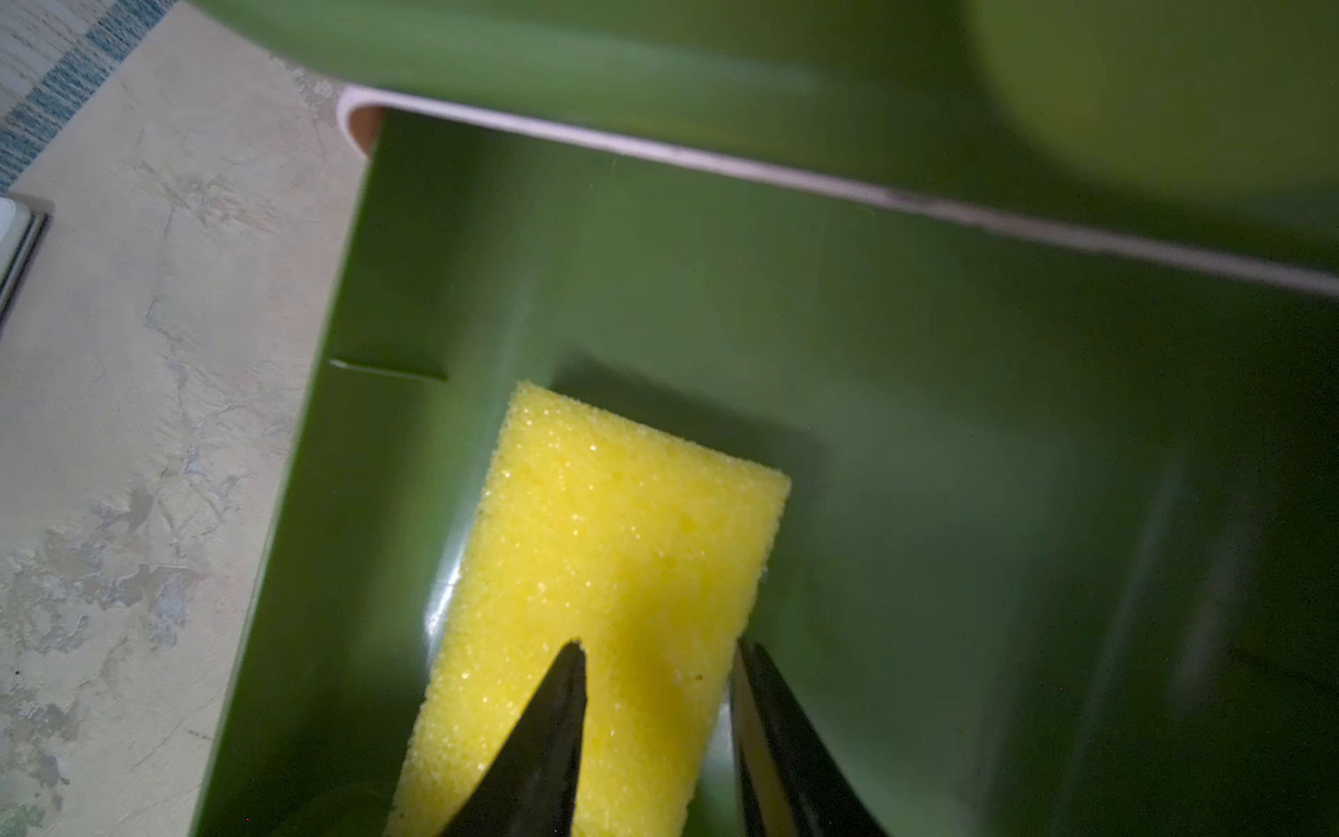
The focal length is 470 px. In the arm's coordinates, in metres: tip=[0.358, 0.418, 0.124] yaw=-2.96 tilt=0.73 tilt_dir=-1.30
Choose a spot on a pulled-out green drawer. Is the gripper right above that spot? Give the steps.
Pulled-out green drawer: pixel (507, 254)
Where the gripper would land: (668, 668)
Error right in the image ≈ -0.043 m
Error up in the image ≈ 0.096 m
Image right, in the arm's axes = (cos(yaw), sin(yaw)) = (cos(-2.96), sin(-2.96)) = (-0.984, -0.181)
Image up, in the arm's axes = (-sin(yaw), cos(yaw)) = (0.181, -0.984)
Move = error right × image right + error up × image up = -0.043 × (-0.984, -0.181) + 0.096 × (0.181, -0.984) = (0.060, -0.087) m
New position = tip + move = (0.358, 0.418) + (0.060, -0.087) = (0.418, 0.331) m
Distance to move = √(0.060² + (-0.087)²) = 0.106 m
Lined up (within 0.02 m)? 0.106 ≥ 0.02, so no
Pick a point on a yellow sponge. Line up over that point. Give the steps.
Yellow sponge: pixel (623, 522)
Where the gripper would land: (668, 668)
Error right in the image ≈ -0.010 m
Error up in the image ≈ 0.030 m
Image right, in the arm's axes = (cos(yaw), sin(yaw)) = (cos(-2.96), sin(-2.96)) = (-0.984, -0.181)
Image up, in the arm's axes = (-sin(yaw), cos(yaw)) = (0.181, -0.984)
Move = error right × image right + error up × image up = -0.010 × (-0.984, -0.181) + 0.030 × (0.181, -0.984) = (0.015, -0.028) m
New position = tip + move = (0.358, 0.418) + (0.015, -0.028) = (0.373, 0.390) m
Distance to move = √(0.015² + (-0.028)²) = 0.032 m
Lined up to begin with (within 0.02 m)? 0.032 ≥ 0.02, so no
